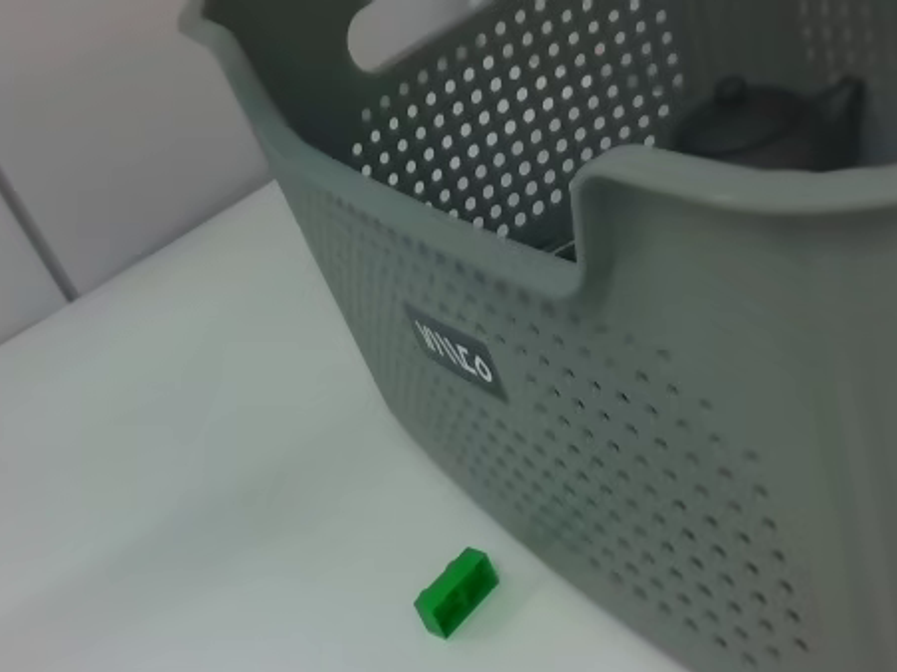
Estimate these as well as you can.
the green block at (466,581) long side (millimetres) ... 32
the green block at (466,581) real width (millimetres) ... 18
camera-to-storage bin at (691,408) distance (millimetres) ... 266
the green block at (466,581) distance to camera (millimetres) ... 428
